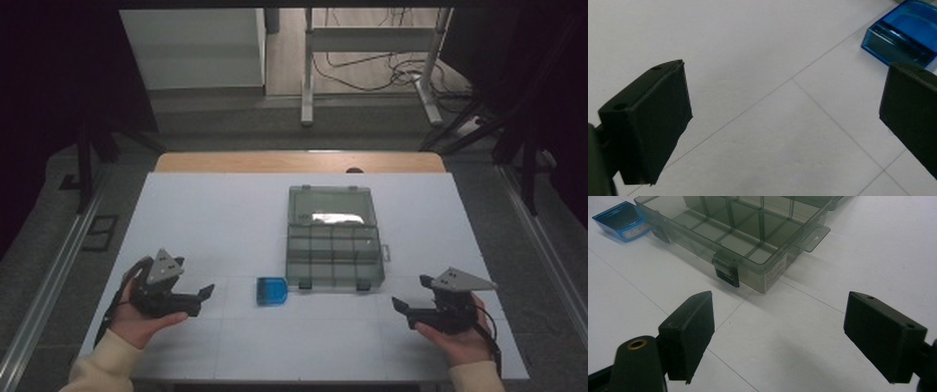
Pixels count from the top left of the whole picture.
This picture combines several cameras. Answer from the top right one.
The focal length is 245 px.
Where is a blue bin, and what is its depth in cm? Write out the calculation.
Location: (912, 32)
Edges: (884, 63), (934, 6)
Span in the image = sqrt((934 - 884)**2 + (63 - 6)**2) = 76 px
Real span ~ 6.2 cm
Depth = focal length * real span / span in the image = 245 * 6.2 / 76 = 20.0 cm
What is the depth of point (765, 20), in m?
0.23
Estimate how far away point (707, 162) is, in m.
0.17
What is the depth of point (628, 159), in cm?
7.1
